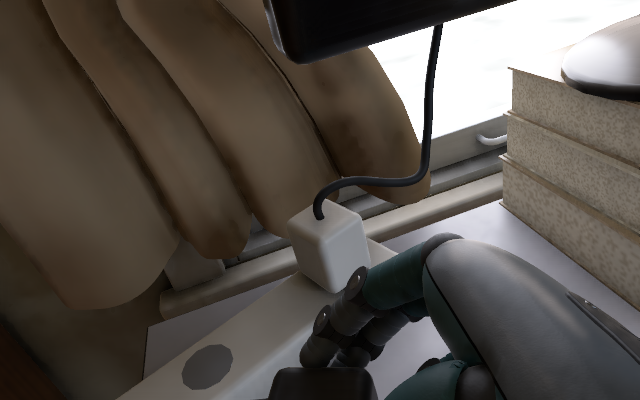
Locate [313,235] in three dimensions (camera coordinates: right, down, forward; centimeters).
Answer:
(-0.4, 2.3, 28.5)

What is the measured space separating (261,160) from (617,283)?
0.27 metres

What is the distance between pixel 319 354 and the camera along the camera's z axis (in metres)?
0.19

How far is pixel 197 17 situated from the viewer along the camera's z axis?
0.30m

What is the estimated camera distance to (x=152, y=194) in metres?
0.39

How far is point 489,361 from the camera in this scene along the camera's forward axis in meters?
0.09

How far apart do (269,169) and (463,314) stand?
0.915ft

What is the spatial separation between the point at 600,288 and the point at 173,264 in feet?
1.29

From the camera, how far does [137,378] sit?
1.831 ft

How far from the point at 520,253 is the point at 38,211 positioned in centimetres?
37.0

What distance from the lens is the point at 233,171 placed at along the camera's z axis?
0.39 m

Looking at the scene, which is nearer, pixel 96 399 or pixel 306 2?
pixel 306 2

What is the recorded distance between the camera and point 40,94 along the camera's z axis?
30.3cm

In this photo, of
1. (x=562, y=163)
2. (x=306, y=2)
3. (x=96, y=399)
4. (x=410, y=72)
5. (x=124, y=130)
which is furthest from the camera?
(x=410, y=72)

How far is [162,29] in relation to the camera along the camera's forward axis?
0.973 feet

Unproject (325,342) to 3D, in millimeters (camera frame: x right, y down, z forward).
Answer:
(2, 60, 185)

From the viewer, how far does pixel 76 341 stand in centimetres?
50.8

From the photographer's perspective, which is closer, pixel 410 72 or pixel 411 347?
pixel 411 347

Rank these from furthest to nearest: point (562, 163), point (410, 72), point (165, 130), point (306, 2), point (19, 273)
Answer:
1. point (410, 72)
2. point (19, 273)
3. point (165, 130)
4. point (562, 163)
5. point (306, 2)

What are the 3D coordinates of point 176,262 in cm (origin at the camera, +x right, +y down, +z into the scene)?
(-15.6, 6.8, 47.6)

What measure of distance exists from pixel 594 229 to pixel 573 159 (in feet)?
0.16

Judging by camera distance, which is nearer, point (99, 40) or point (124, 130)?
point (99, 40)
